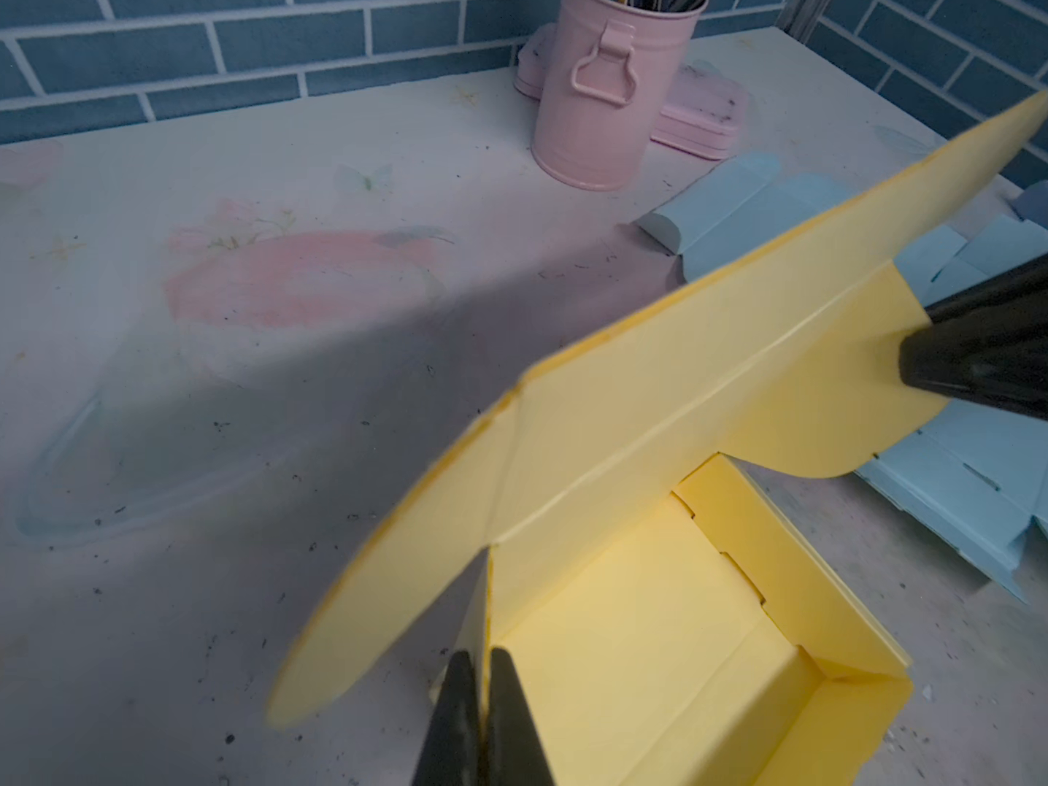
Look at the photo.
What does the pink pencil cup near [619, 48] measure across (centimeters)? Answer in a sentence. The real-world width of the pink pencil cup near [619, 48] is close to 8.5 cm.
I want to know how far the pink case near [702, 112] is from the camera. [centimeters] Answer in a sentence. In this image, the depth of the pink case near [702, 112] is roughly 42.0 cm.
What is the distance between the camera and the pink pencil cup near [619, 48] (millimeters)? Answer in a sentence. Seen from the camera, the pink pencil cup near [619, 48] lies at a depth of 310 mm.
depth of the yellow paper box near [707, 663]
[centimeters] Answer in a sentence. The yellow paper box near [707, 663] lies at roughly 21.6 cm from the camera.
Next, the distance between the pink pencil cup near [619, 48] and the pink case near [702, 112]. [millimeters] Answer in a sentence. Between the pink pencil cup near [619, 48] and the pink case near [702, 112], the distance is 152 mm.
